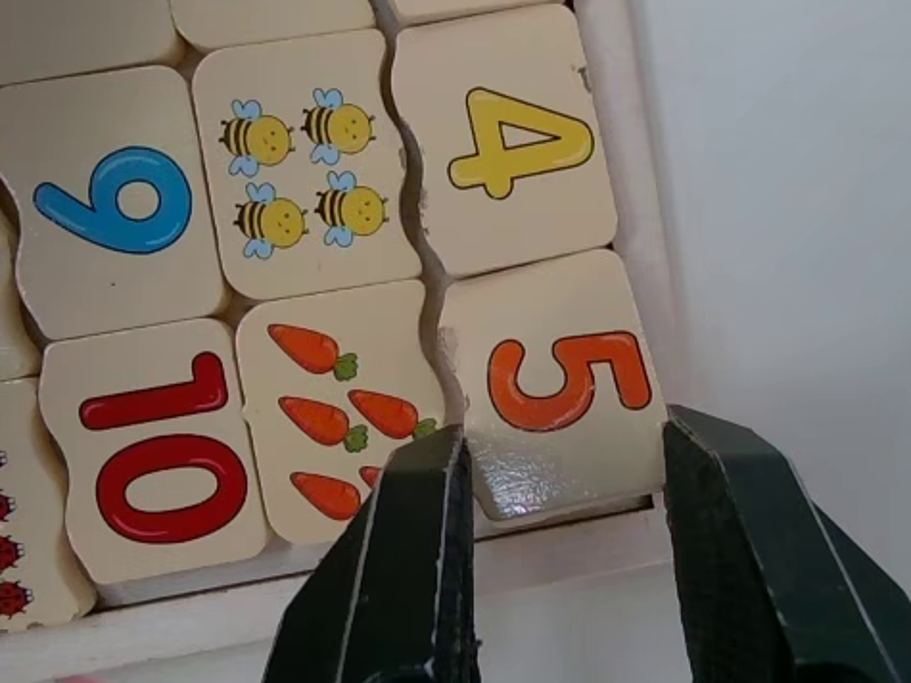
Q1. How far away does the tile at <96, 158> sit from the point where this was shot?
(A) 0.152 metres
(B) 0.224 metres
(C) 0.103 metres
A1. (C)

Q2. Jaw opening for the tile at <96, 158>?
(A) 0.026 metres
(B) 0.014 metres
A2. (A)

